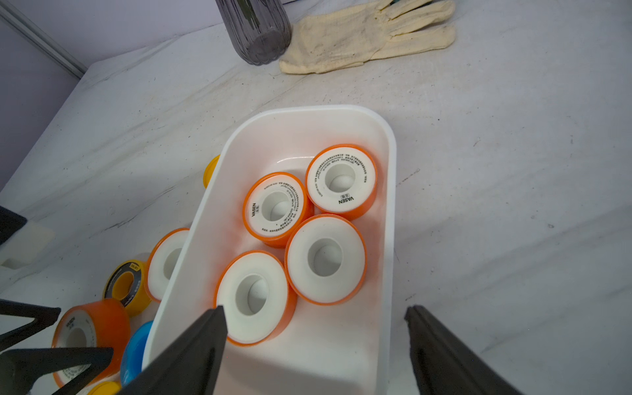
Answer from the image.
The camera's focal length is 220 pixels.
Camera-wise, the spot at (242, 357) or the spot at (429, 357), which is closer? the spot at (429, 357)
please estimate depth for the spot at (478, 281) ~177 millimetres
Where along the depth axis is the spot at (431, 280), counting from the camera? ~186 millimetres
